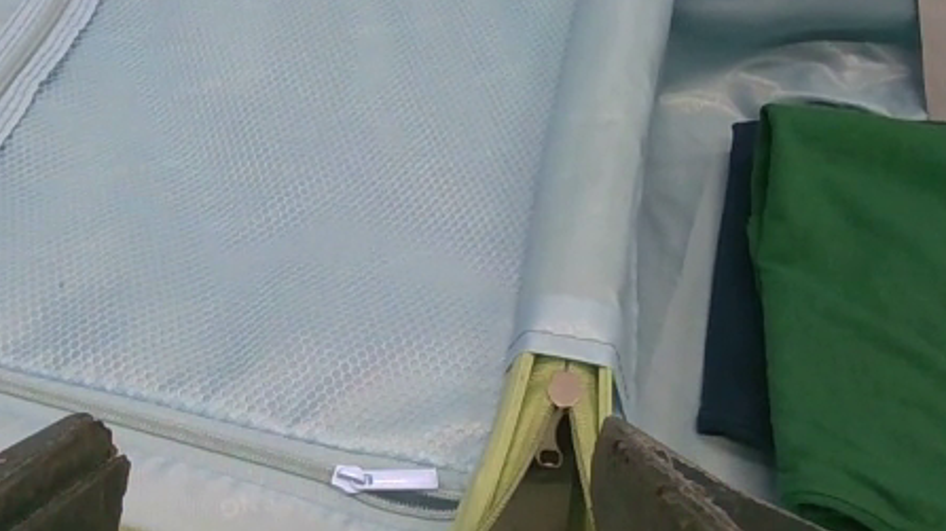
1. Which way should the navy cloth at 735,367 slide to get closer to the centre of the photo, left or right? Format: JSON
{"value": "left"}
2. Suppose the planner flips the frame vertically. Which side, right or left, holds the navy cloth at 735,367? Format: JSON
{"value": "right"}
